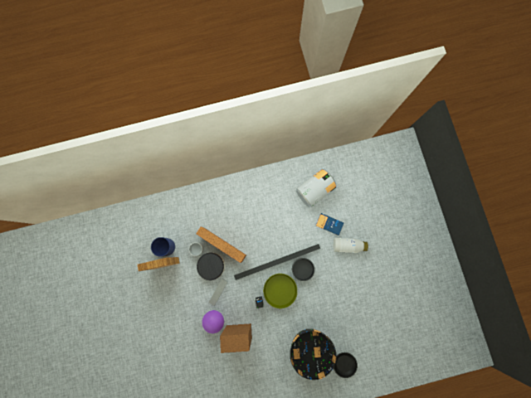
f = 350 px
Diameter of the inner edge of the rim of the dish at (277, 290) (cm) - 10.2 cm
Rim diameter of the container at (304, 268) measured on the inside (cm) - 6.5 cm
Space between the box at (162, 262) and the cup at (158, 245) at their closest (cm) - 1.0 cm
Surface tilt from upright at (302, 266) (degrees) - 90°
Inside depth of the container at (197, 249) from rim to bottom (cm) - 2.6 cm
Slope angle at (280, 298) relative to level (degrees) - 0°
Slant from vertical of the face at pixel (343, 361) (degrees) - 89°
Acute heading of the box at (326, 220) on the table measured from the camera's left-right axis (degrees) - 24°
